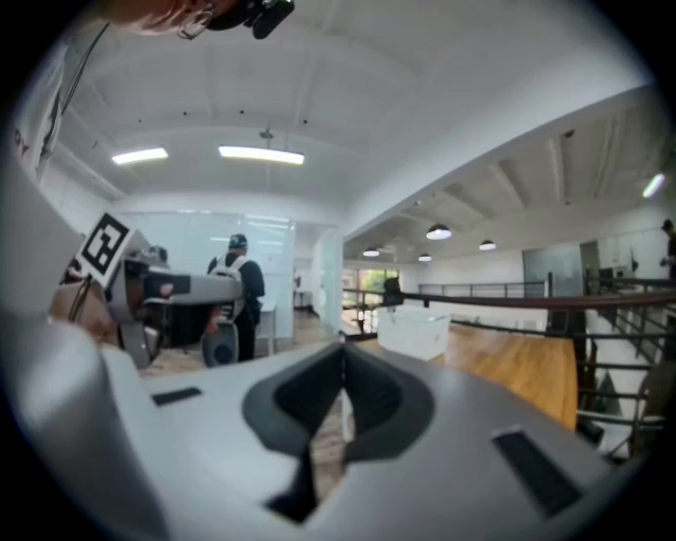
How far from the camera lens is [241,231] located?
280.4cm

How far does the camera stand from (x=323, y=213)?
345.9cm

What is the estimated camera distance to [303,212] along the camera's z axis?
10.780ft

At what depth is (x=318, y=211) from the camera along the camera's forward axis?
3.41m
